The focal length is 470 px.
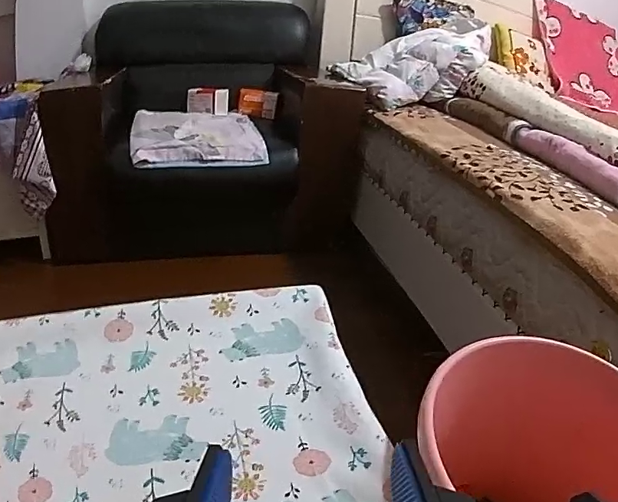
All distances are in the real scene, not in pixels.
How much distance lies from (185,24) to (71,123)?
26.50 inches

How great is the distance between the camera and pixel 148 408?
0.947ft

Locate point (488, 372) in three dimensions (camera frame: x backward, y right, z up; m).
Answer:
(-0.335, 0.138, -0.090)

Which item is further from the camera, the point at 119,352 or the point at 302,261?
the point at 302,261

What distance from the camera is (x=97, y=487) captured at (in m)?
0.230

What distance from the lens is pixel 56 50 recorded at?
152.1 cm

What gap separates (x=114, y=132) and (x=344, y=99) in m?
0.653

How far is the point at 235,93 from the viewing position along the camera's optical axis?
157.3 cm

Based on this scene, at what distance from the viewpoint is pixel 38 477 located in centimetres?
22.6

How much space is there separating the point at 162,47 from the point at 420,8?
0.979 meters

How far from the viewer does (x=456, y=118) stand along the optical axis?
4.359 feet

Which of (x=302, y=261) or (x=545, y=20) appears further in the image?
(x=545, y=20)

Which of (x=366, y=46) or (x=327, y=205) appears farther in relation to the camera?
(x=366, y=46)

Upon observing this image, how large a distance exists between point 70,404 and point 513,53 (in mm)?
2095

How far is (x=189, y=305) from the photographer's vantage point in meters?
0.375

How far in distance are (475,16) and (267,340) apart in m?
1.955

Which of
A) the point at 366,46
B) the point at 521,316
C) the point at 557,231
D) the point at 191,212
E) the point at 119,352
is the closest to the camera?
the point at 119,352

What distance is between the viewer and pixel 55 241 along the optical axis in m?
1.269

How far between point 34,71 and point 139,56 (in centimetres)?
45.5

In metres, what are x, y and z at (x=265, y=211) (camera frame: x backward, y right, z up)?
(-1.377, -0.125, 0.116)

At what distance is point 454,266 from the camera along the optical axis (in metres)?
0.966

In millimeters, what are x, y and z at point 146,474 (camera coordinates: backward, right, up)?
(-243, -97, -128)

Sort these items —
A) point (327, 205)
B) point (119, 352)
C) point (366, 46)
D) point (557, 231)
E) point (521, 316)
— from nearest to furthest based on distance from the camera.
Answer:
point (119, 352) → point (557, 231) → point (521, 316) → point (327, 205) → point (366, 46)
